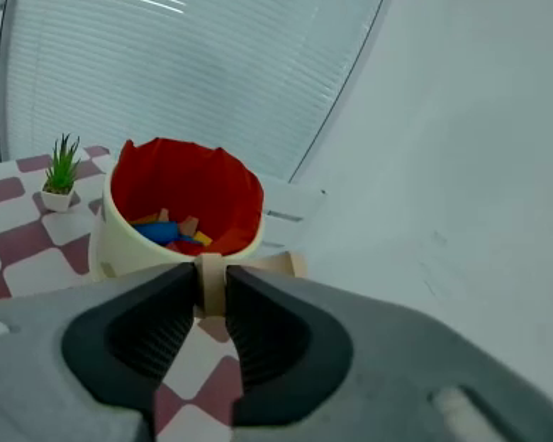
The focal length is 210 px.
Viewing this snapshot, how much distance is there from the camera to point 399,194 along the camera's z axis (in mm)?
647

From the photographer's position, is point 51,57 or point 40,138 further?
point 40,138

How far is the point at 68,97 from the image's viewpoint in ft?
1.165

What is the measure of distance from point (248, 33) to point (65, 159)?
50.3cm

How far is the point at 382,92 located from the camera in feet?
1.781

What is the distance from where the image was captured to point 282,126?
579mm

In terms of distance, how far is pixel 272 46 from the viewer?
1.415 ft

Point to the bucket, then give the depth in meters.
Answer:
(119,240), 0.143 meters

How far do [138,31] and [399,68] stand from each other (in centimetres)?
73.4

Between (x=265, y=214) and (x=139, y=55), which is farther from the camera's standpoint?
(x=265, y=214)

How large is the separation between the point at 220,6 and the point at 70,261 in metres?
0.624

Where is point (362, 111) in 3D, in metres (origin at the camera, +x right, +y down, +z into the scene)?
(0.260, -0.295, 0.565)

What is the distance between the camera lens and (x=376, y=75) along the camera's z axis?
0.509 metres

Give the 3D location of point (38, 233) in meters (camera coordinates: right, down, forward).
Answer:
(-0.353, 0.047, 0.211)

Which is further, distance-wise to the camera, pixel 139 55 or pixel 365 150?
pixel 365 150

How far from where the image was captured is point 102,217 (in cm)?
15.4

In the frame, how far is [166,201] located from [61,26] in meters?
0.615

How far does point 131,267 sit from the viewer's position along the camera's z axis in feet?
0.504
